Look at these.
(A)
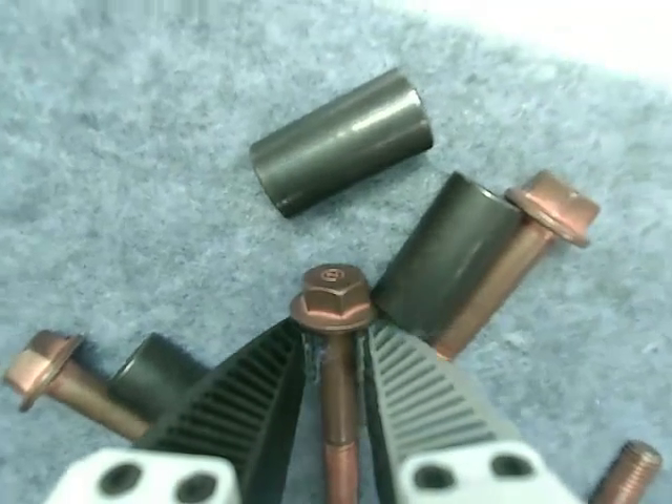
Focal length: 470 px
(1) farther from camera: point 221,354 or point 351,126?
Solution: Point 221,354
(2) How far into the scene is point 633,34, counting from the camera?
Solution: 10.1 cm
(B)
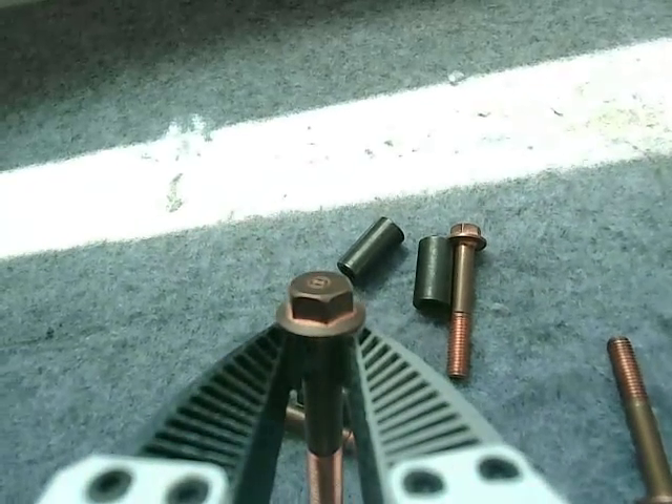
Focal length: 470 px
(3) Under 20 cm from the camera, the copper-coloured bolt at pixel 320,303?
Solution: Yes
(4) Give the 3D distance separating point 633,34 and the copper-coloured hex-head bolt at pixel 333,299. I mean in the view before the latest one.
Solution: 8.6 cm
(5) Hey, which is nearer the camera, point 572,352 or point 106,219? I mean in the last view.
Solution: Point 572,352
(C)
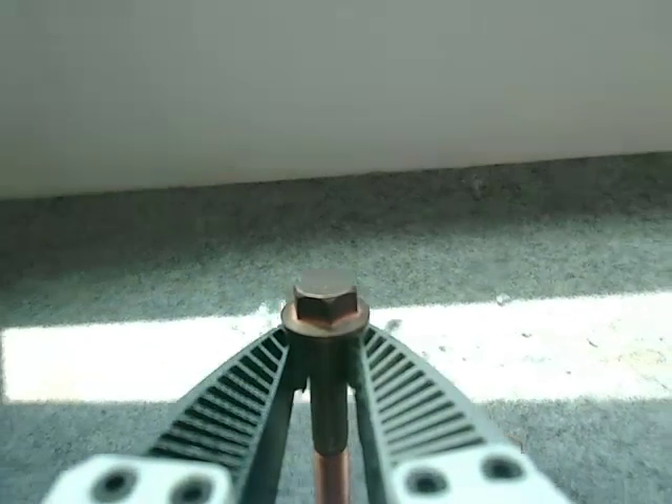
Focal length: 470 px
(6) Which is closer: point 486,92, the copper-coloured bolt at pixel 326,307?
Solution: The copper-coloured bolt at pixel 326,307
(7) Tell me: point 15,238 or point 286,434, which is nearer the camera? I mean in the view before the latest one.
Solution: Point 286,434
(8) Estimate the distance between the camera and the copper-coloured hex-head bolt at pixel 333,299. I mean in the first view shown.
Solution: 10.3 cm
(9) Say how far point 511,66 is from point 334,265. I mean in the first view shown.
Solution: 5.8 cm
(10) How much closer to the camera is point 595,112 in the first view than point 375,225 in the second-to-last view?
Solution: 13.8 cm
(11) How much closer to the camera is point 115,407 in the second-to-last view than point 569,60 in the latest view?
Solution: 18.2 cm
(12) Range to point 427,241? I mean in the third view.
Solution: 40.9 cm
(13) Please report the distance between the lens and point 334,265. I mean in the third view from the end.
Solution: 11.1 cm
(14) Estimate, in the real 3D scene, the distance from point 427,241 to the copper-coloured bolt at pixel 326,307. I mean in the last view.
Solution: 31.8 cm
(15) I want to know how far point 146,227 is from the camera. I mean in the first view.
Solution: 10.8 cm
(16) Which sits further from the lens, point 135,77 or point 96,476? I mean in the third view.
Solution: Point 135,77
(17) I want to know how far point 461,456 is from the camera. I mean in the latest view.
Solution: 7.1 cm
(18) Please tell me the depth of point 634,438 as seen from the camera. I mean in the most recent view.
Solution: 27.4 cm
